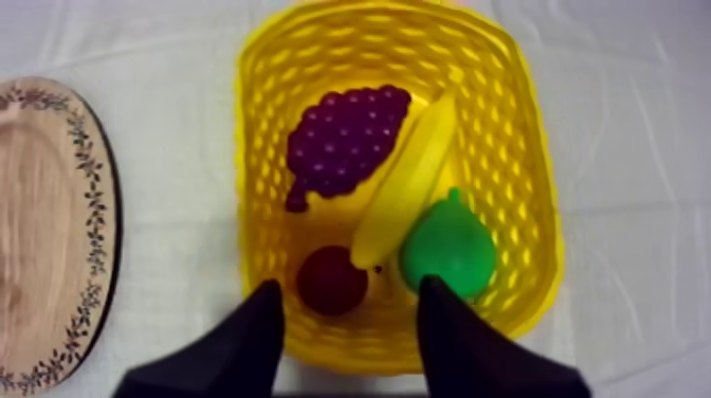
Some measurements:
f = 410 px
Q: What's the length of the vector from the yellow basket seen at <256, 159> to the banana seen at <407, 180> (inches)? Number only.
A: 4.2
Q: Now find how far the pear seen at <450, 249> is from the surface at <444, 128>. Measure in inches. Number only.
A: 3.5
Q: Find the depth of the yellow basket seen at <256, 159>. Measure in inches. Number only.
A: 9.0
